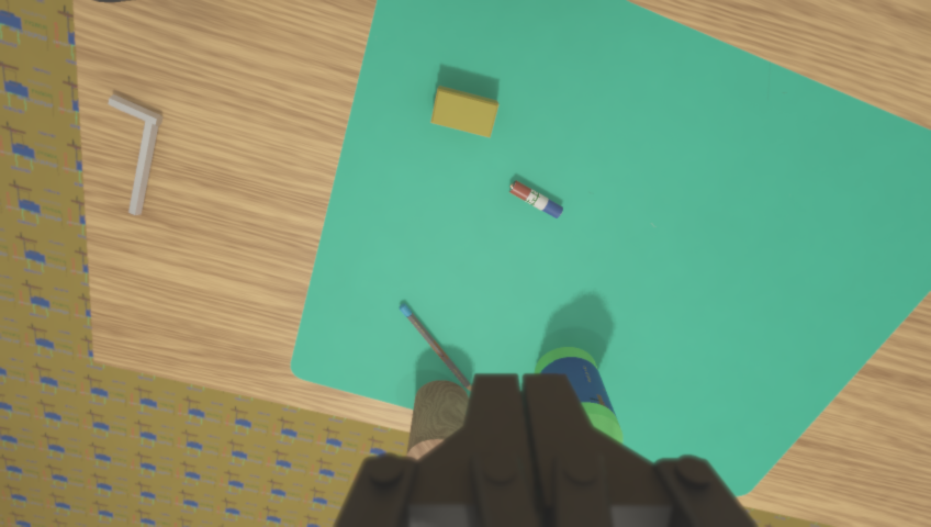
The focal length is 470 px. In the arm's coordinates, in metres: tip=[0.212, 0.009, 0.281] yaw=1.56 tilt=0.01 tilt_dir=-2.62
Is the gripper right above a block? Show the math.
Block: pixel (464, 111)
Going straight down, the gripper lands at: (481, 129)
Error right in the picture ≈ -0.011 m
Error up in the picture ≈ 0.013 m
Picture right, in the arm's axes = (cos(yaw), sin(yaw)) = (cos(1.56), sin(1.56)) = (0.011, 1.000)
Picture up, in the arm's axes = (-sin(yaw), cos(yaw)) = (-1.000, 0.011)
Move = error right · picture right + error up · picture up = -0.011 · (0.011, 1.000) + 0.013 · (-1.000, 0.011) = (-0.013, -0.011) m
New position = tip + move = (0.212, 0.009) + (-0.013, -0.011) = (0.199, -0.002) m
Distance to move = √((-0.013)² + (-0.011)²) = 0.017 m
Lined up (within 0.02 m)? 0.017 < 0.02, so yes
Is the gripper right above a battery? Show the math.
Battery: pixel (536, 199)
Going straight down, the gripper lands at: (481, 129)
Error right in the picture ≈ 0.044 m
Error up in the picture ≈ -0.054 m
Picture right, in the arm's axes = (cos(yaw), sin(yaw)) = (cos(1.56), sin(1.56)) = (0.011, 1.000)
Picture up, in the arm's axes = (-sin(yaw), cos(yaw)) = (-1.000, 0.011)
Move = error right · picture right + error up · picture up = 0.044 · (0.011, 1.000) + (-0.054) · (-1.000, 0.011) = (0.054, 0.043) m
New position = tip + move = (0.212, 0.009) + (0.054, 0.043) = (0.266, 0.052) m
Distance to move = √(0.054² + 0.043²) = 0.069 m
Lined up (within 0.02 m)? 0.069 ≥ 0.02, so no
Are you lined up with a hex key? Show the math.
Hex key: pixel (144, 150)
Going straight down, the gripper lands at: (481, 129)
Error right in the picture ≈ -0.249 m
Error up in the picture ≈ -0.020 m
Picture right, in the arm's axes = (cos(yaw), sin(yaw)) = (cos(1.56), sin(1.56)) = (0.011, 1.000)
Picture up, in the arm's axes = (-sin(yaw), cos(yaw)) = (-1.000, 0.011)
Move = error right · picture right + error up · picture up = -0.249 · (0.011, 1.000) + (-0.020) · (-1.000, 0.011) = (0.017, -0.249) m
New position = tip + move = (0.212, 0.009) + (0.017, -0.249) = (0.229, -0.240) m
Distance to move = √(0.017² + (-0.249)²) = 0.250 m
Lined up (within 0.02 m)? 0.250 ≥ 0.02, so no
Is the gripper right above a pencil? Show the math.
Pencil: pixel (434, 345)
Going straight down, the gripper lands at: (481, 129)
Error right in the picture ≈ -0.038 m
Error up in the picture ≈ -0.193 m
Picture right, in the arm's axes = (cos(yaw), sin(yaw)) = (cos(1.56), sin(1.56)) = (0.011, 1.000)
Picture up, in the arm's axes = (-sin(yaw), cos(yaw)) = (-1.000, 0.011)
Move = error right · picture right + error up · picture up = -0.038 · (0.011, 1.000) + (-0.193) · (-1.000, 0.011) = (0.193, -0.040) m
New position = tip + move = (0.212, 0.009) + (0.193, -0.040) = (0.405, -0.031) m
Distance to move = √(0.193² + (-0.040)²) = 0.197 m
Lined up (within 0.02 m)? 0.197 ≥ 0.02, so no
